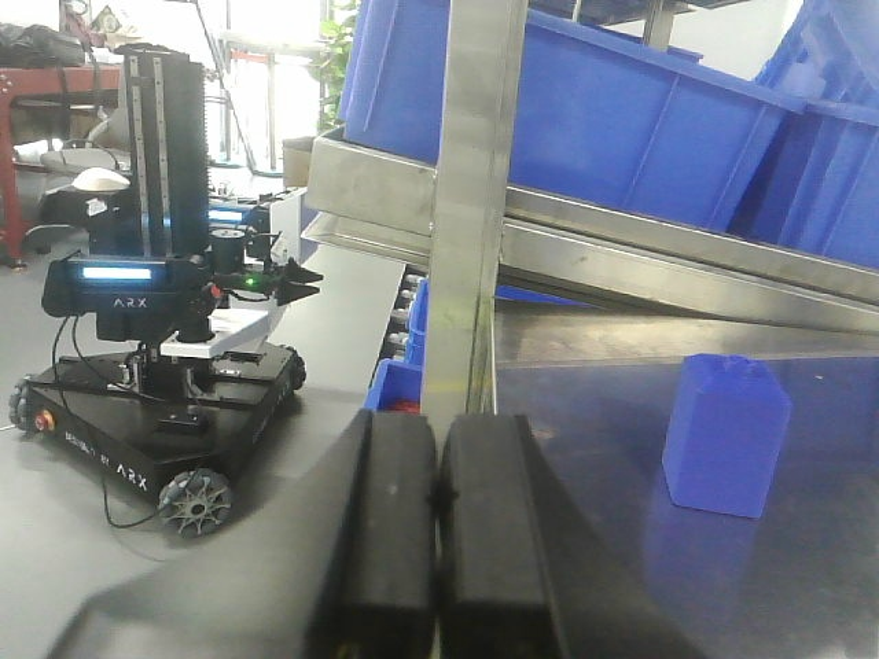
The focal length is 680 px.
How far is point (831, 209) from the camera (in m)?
0.685
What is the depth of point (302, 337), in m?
2.290
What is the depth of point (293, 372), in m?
1.820
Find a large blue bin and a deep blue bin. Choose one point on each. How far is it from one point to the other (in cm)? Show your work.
Large blue bin: at (626, 126), depth ≈ 70.6 cm
Deep blue bin: at (731, 415), depth ≈ 33.9 cm
Offset across the image ≈ 24.1 cm
Depth offset = 70.6 - 33.9 = 36.7 cm
Distance = √(offset across the image² + depth offset²) = √(24.1² + 36.7²) = 43.9 cm
